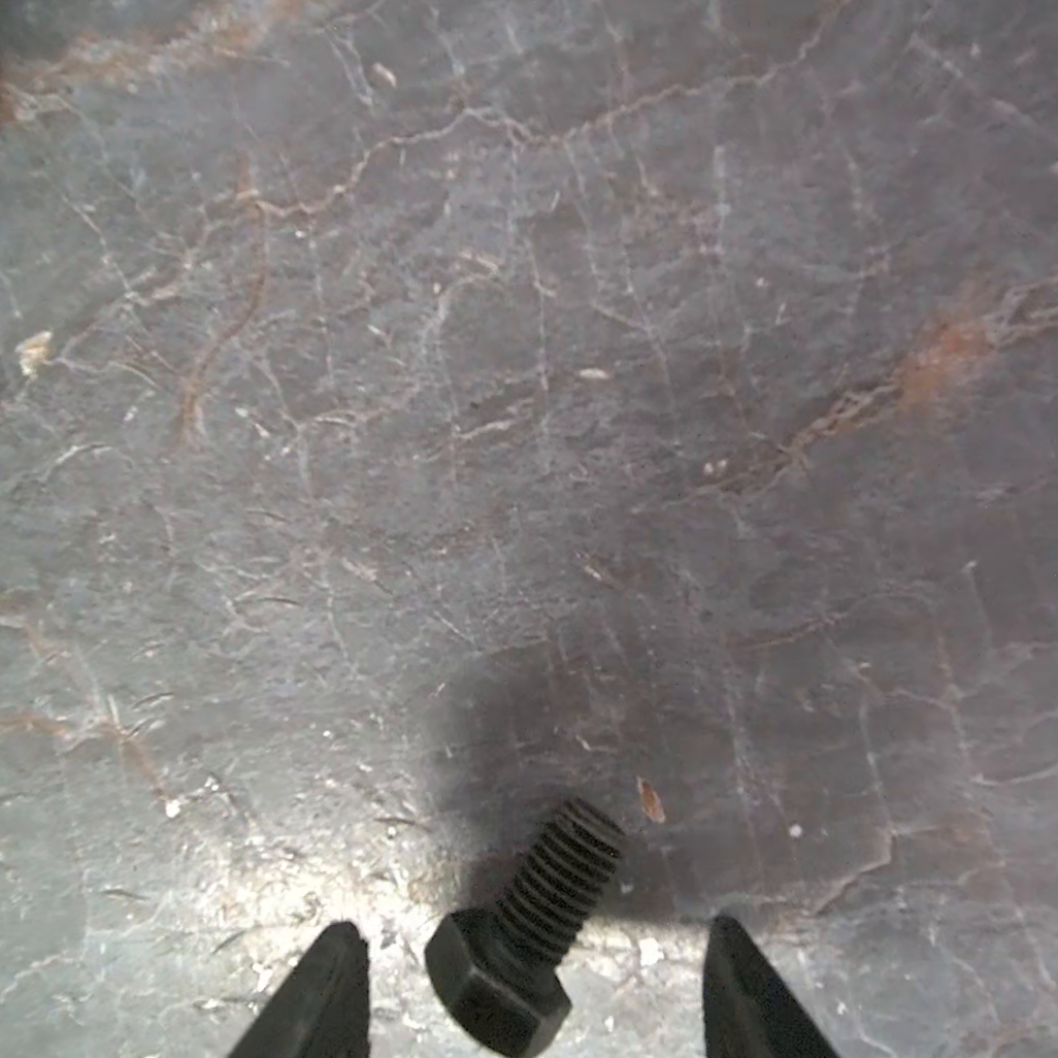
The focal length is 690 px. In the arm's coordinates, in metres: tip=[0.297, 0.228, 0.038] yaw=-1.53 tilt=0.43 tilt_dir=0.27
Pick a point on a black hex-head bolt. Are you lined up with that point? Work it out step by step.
Black hex-head bolt: pixel (494, 952)
Spot straight below the gripper: (535, 924)
Offset right in the picture ≈ -0.005 m
Offset up in the picture ≈ -0.003 m
Picture right, in the arm's axes = (cos(yaw), sin(yaw)) = (cos(-1.53), sin(-1.53)) = (0.041, -0.999)
Picture up, in the arm's axes = (-sin(yaw), cos(yaw)) = (0.999, 0.041)
Move = offset right · picture right + offset up · picture up = -0.005 · (0.041, -0.999) + (-0.003) · (0.999, 0.041) = (-0.003, 0.005) m
Target = tip + move = (0.297, 0.228) + (-0.003, 0.005) = (0.294, 0.233) m
Length of the move = √((-0.003)² + 0.005²) = 0.006 m
Lined up (within 0.02 m)? 0.006 < 0.02, so yes
